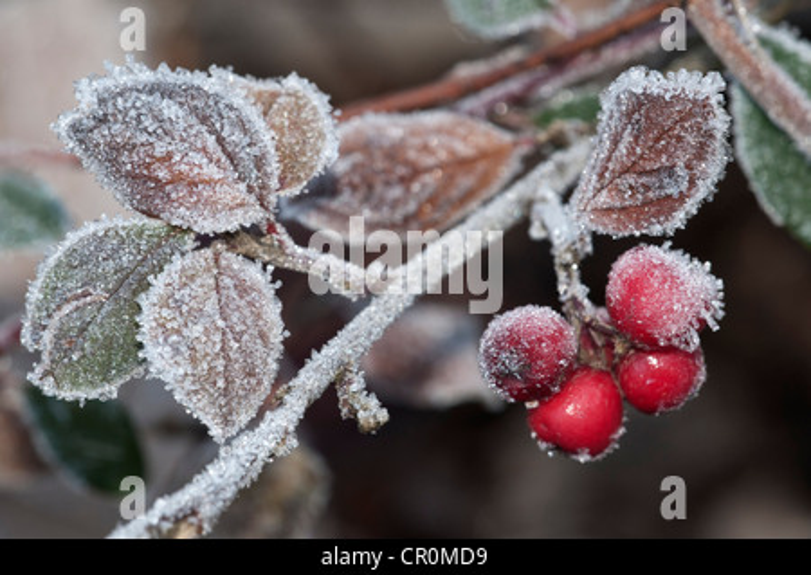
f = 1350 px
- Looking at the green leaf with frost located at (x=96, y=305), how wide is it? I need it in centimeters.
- I'd estimate 1.0 centimeters.
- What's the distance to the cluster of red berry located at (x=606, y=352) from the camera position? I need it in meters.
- I'd say 0.127 meters.
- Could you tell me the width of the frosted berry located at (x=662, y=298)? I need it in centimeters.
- Around 0.8 centimeters across.
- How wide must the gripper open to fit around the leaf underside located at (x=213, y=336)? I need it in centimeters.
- I'd put it at 1.2 centimeters.
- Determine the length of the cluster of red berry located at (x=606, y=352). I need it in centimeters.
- Around 2.2 centimeters, longest side.
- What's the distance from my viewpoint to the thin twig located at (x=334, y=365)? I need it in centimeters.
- Its depth is about 11.8 centimeters.
